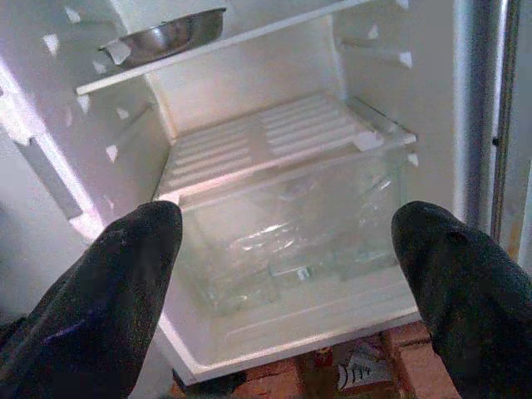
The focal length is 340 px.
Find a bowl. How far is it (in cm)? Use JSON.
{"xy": [165, 32], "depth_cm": 35.9}
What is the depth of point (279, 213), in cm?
50.1
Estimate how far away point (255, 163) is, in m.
0.439
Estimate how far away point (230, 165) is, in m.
0.460
